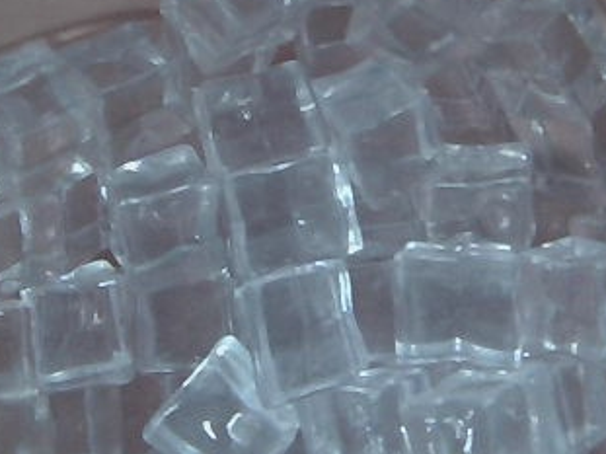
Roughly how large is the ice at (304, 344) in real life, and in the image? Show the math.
Real span ≈ 2.5 cm
Endpoints: (282, 269), (318, 389)
Span in pixels = sqrt((318 - 282)^2 + (389 - 269)^2) = 125 px
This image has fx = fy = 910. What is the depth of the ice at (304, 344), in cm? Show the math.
Distance = focal length * real span / span in pixels = 910 * 2.5 / 125 = 18.2 cm
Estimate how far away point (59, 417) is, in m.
0.187
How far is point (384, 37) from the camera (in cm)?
18.8
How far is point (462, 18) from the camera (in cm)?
18.5
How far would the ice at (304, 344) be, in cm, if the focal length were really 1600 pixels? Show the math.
Distance = focal length * real span / span in pixels = 1600 * 2.5 / 125 = 32.0 cm
